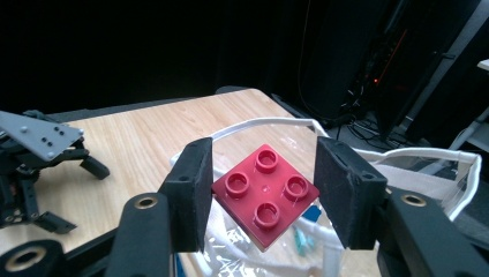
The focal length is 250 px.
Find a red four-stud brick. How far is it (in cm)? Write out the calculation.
Location: (265, 194)
Edge pixels: (235, 221), (291, 165)
Size in pixels = √((291 − 235)² + (221 − 165)²) = 79 px
Real size ≈ 3.1 cm
Depth = focal length × real size ÷ size in pixels = 250 × 3.1 ÷ 79 = 9.8 cm
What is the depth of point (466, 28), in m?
1.59
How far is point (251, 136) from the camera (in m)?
0.55
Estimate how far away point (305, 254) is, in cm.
35.3
